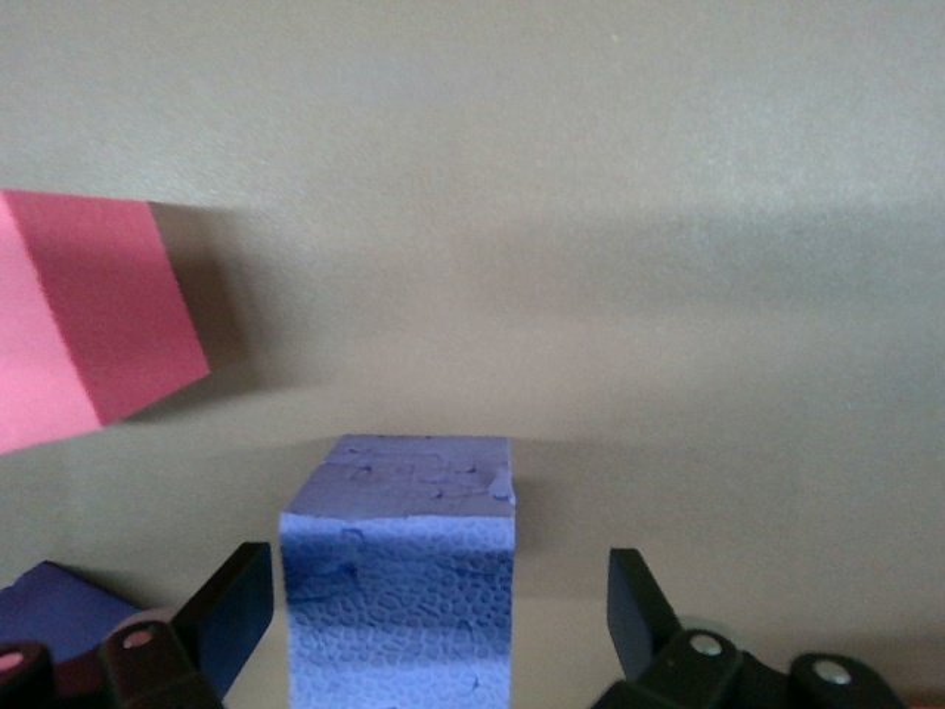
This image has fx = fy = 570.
fingertips nearer the bluish-purple cube located at (399, 532) or the red block: the bluish-purple cube
